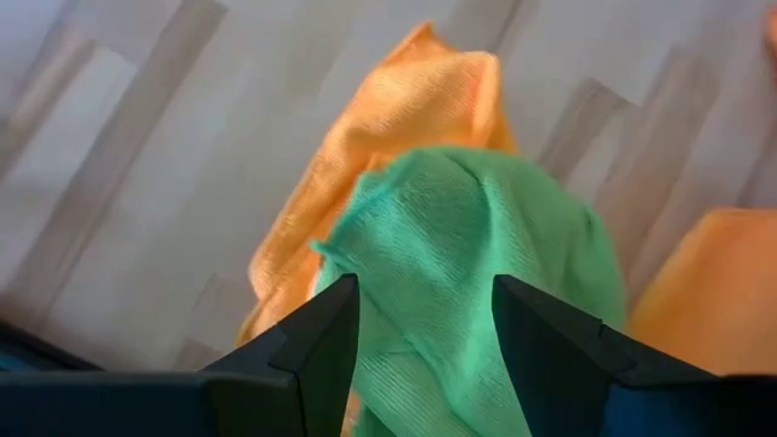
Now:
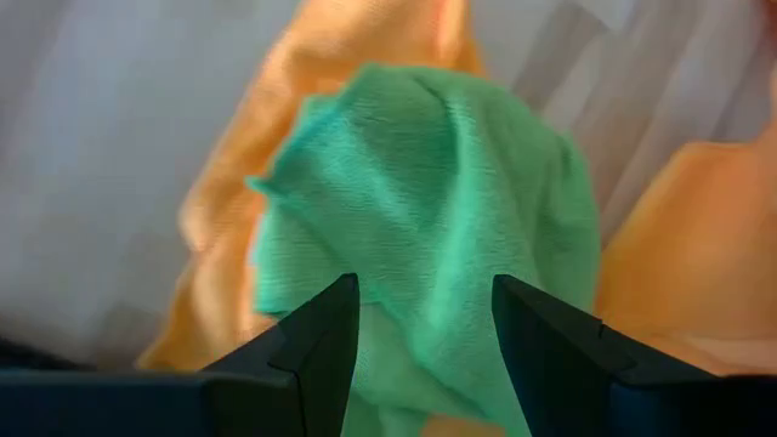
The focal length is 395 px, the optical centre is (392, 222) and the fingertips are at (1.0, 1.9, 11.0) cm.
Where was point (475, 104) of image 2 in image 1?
[505, 181]
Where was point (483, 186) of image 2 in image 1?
[511, 250]
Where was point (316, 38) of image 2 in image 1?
[368, 119]
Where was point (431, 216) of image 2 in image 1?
[465, 276]
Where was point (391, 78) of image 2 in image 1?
[433, 160]
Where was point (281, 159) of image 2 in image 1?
[338, 226]
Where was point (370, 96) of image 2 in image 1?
[415, 176]
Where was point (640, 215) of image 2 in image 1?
[665, 278]
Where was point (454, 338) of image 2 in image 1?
[484, 387]
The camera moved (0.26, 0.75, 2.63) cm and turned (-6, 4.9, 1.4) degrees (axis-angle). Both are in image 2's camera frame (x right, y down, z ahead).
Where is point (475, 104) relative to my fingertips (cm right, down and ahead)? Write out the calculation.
In image 1: (505, 181)
Lens distortion: small
Without the rotation = (505, 181) rotated by (6, -4.9, -1.4) degrees = (469, 137)
Disparity in y = 137 - 104 = 33 px
Pixels from centre = 137 - 222 = -85 px
Depth = (focal length × move down - pixels from centre × move ahead) / disparity = (395 × 0.75 - (-85) × 2.63) / 33 = (296.25 - (-223.55)) / 33 = 519.8 / 33 = 15.8 cm
Right of the camera = (x - centre x) × depth / focal length = (475 - 392) × 15.8 / 395 = 3.3 cm
Down from the camera = (y - centre y) × depth / focal length = (104 - 222) × 15.8 / 395 = -4.7 cm
From the fingertips = (right, down, depth) - fingertips = (3.3, -4.7, 15.8) - (1.0, 1.9, 11.0) = (2.3, -6.6, 4.8) cm
Between the fingers? no
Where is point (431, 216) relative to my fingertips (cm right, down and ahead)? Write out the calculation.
In image 1: (465, 276)
Lens distortion: small
Without the rotation = (465, 276) rotated by (6, -4.9, -1.4) degrees = (431, 233)
Disparity in y = 233 - 216 = 17 px
Pixels from centre = 233 - 222 = 11 px
Depth = (focal length × move down - pixels from centre × move ahead) / disparity = (395 × 0.75 - 11 × 2.63) / 17 = (296.25 - 28.93) / 17 = 267.32 / 17 = 15.7 cm
Right of the camera = (x - centre x) × depth / focal length = (431 - 392) × 15.7 / 395 = 1.6 cm
Down from the camera = (y - centre y) × depth / focal length = (216 - 222) × 15.7 / 395 = -0.2 cm
From the fingertips = (right, down, depth) - fingertips = (1.6, -0.2, 15.7) - (1.0, 1.9, 11.0) = (0.6, -2.1, 4.7) cm
Between the fingers? no
